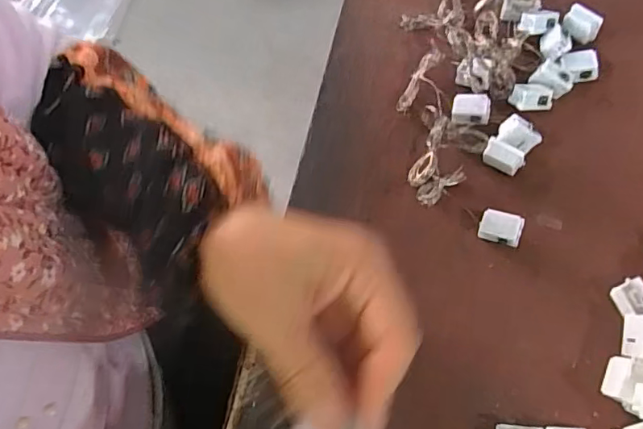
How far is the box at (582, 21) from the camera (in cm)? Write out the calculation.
Edges: (564, 15), (597, 36)
Physical size ~ 3.1 cm
Size in pixels = sqrt((597 - 564)**2 + (36 - 15)**2) = 39 px
Focal length ~ 500 px
Depth = focal length * physical size / size in pixels = 500 * 3.1 / 39 = 39.7 cm
